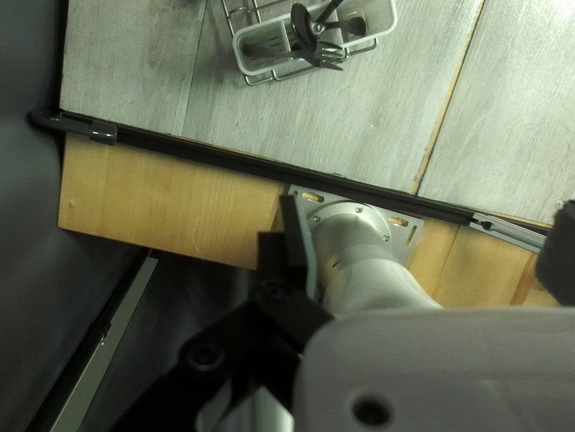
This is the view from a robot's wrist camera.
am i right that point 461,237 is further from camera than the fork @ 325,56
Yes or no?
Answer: Yes.
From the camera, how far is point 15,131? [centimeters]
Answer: About 44.7 centimeters.
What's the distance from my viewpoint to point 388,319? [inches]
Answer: About 3.2 inches.
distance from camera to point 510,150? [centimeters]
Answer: About 57.5 centimeters.
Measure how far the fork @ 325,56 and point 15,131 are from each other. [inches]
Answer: About 13.4 inches.
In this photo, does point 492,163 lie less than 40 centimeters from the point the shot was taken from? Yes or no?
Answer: No.
